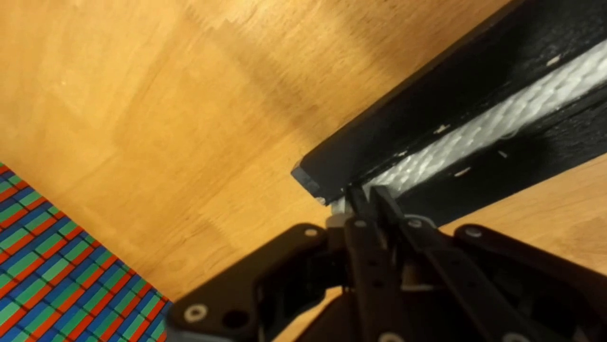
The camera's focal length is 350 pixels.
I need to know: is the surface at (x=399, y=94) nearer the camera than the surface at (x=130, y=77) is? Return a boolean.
True

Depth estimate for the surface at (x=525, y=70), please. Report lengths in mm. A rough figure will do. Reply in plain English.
The surface at (x=525, y=70) sits about 126 millimeters away.

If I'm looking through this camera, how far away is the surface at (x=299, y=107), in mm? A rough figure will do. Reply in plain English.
222 millimeters.

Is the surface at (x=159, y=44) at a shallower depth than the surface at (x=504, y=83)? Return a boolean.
False

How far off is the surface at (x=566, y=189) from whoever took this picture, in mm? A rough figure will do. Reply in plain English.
Somewhere near 201 millimeters.

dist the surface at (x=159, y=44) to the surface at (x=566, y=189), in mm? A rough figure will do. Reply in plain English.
About 264 millimeters.

